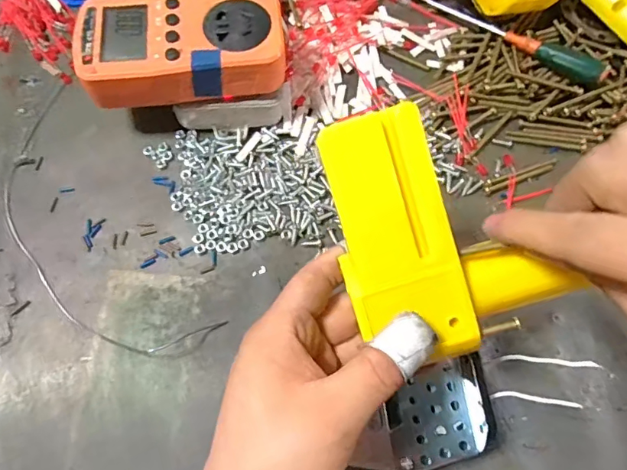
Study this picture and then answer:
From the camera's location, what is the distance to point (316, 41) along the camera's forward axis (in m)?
0.358

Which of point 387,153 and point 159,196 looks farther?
point 159,196

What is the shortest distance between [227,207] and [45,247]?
0.121m

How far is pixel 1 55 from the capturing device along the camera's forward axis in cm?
34.7

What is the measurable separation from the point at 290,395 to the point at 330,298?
0.169ft

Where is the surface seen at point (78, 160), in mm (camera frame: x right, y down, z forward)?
(-167, -53, 326)

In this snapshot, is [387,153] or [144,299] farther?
[144,299]

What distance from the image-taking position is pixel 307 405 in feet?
0.587

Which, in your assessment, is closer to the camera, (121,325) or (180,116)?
(121,325)

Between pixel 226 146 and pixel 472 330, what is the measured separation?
0.691ft

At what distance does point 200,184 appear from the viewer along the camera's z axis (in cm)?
31.9

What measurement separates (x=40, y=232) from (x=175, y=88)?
130 mm

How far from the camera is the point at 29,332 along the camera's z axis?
27.6cm

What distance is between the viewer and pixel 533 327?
0.306 metres

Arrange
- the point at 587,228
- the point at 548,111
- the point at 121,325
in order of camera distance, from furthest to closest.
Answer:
the point at 548,111 > the point at 121,325 > the point at 587,228

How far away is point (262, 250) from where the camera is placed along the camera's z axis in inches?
12.21

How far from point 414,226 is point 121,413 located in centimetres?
19.7

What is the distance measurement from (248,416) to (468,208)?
0.737ft

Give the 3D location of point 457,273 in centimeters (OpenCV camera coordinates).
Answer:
(5.9, 1.6, 19.8)

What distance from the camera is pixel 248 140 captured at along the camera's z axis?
0.337 meters

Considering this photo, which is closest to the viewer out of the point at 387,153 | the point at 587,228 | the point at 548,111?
the point at 587,228

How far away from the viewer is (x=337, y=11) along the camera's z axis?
38.3 cm

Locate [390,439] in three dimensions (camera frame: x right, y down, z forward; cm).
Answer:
(4.1, 10.9, 25.3)
